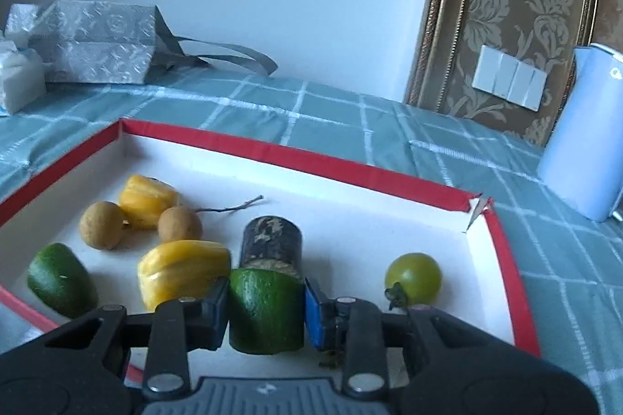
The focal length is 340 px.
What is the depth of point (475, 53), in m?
0.515
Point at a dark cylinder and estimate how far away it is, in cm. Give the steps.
Location: (273, 242)
Opposite edges: (243, 238), (301, 251)
Size in the image = √((301 - 243)² + (251 - 238)²) = 59 px
Real size ≈ 3.2 cm
Depth = focal length × real size / size in the image = 340 × 3.2 / 59 = 18.4 cm
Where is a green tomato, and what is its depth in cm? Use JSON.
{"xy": [413, 279], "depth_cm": 16.9}
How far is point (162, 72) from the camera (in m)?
0.489
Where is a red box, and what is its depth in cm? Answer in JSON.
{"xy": [278, 150], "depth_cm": 26.1}
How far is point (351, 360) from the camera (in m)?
0.065
